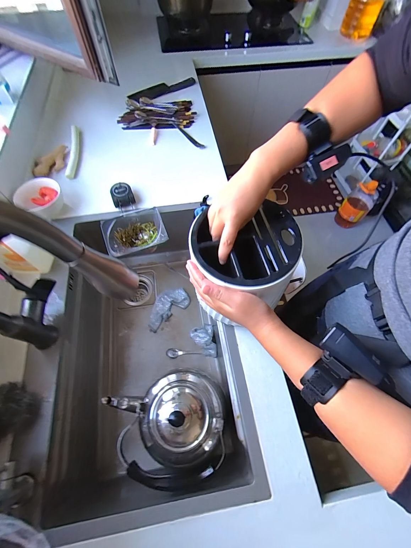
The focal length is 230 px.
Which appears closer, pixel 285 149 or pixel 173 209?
pixel 285 149

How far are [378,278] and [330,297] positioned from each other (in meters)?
0.107

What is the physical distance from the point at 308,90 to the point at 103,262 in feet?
6.112

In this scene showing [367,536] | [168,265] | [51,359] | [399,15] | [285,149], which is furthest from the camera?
[399,15]

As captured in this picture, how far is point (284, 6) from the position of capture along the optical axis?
123.4cm

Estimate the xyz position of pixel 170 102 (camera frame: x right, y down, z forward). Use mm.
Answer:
(-144, -710, 974)

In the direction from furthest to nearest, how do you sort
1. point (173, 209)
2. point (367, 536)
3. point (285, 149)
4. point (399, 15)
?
point (399, 15)
point (173, 209)
point (367, 536)
point (285, 149)

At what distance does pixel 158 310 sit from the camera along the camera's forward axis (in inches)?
29.81

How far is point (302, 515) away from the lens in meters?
0.388

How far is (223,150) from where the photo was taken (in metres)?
1.822

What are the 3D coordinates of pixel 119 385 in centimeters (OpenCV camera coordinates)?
(-24.3, 31.5, 66.1)

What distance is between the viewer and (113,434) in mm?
642

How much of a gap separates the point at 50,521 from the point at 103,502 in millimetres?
84

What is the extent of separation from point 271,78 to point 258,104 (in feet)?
0.588

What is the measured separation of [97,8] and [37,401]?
3.250 feet

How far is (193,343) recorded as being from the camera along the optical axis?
71.7cm

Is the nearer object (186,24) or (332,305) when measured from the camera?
(332,305)

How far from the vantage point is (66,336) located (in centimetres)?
54.0

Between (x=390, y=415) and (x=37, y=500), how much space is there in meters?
0.560

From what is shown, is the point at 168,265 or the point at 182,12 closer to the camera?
the point at 168,265

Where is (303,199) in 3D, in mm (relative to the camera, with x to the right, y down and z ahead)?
(724, -546, 1725)

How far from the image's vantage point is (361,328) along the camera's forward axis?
33.6 cm

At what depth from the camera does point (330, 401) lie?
0.265m
